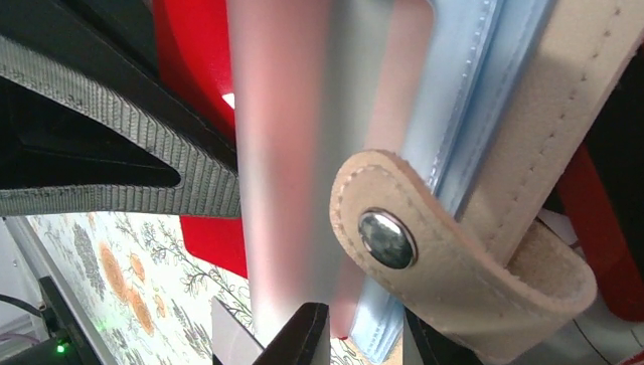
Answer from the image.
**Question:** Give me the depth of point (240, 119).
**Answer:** 8.5 cm

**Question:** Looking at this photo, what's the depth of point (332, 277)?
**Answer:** 9.9 cm

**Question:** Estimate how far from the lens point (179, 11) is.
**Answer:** 8.6 cm

